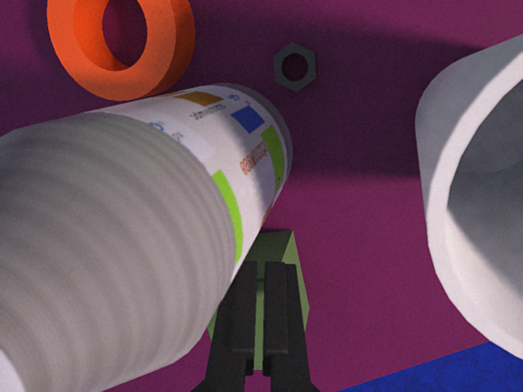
how much to nudge the hand left or right for the nut located at (281, 66)
Reply in plain English.

Relative to the jaws, the side-to-side position of the nut located at (281, 66) is 7 mm to the right.

left shift needed to align gripper with the bottle located at (129, 231)? Answer yes or no.

Yes.

Which way should I jog the tool to line it up with the roll of tape located at (100, 64), left or right? Reply in plain English.

The roll of tape located at (100, 64) lies to the gripper's left.

